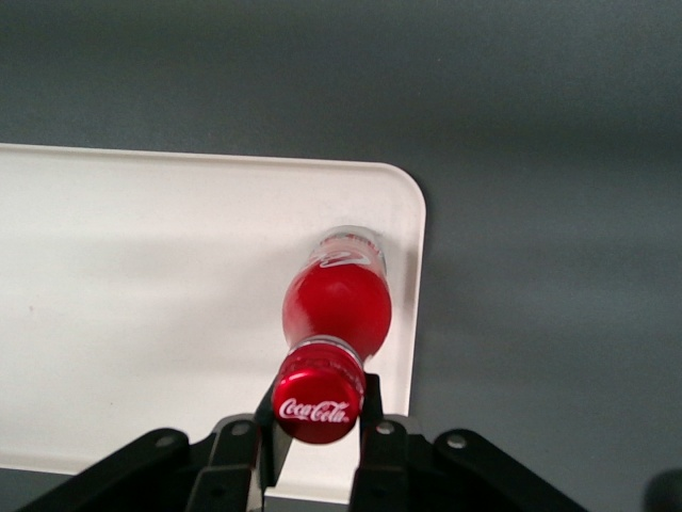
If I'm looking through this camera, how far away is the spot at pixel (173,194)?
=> Roughly 30.6 cm.
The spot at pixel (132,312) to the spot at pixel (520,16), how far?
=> Roughly 35.6 cm.
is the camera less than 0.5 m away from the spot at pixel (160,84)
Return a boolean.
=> True
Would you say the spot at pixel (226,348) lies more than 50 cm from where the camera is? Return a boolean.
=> False
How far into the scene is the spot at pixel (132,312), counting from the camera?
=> Roughly 32.2 cm.
